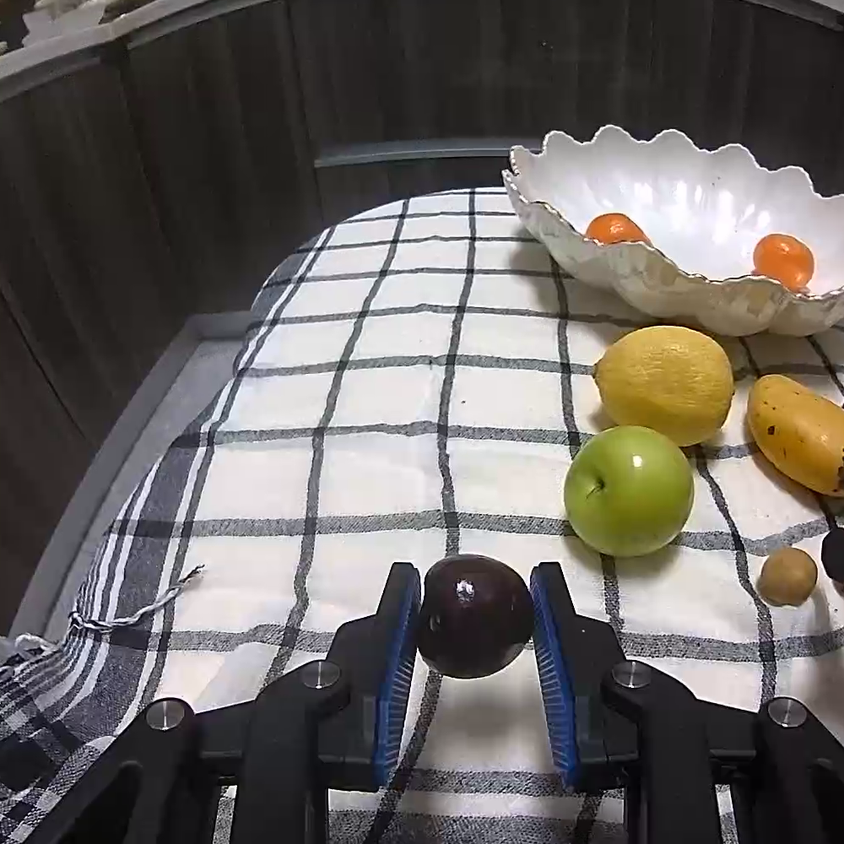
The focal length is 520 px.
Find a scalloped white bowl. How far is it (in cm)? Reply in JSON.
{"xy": [702, 205], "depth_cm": 40.0}
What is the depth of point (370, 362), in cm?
27.9
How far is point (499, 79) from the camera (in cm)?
69.4
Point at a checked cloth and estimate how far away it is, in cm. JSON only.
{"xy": [407, 403], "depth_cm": 25.5}
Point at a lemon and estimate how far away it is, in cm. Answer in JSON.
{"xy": [665, 377], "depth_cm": 20.1}
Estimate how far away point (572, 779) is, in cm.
6.1
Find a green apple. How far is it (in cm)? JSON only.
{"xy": [628, 484], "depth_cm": 16.7}
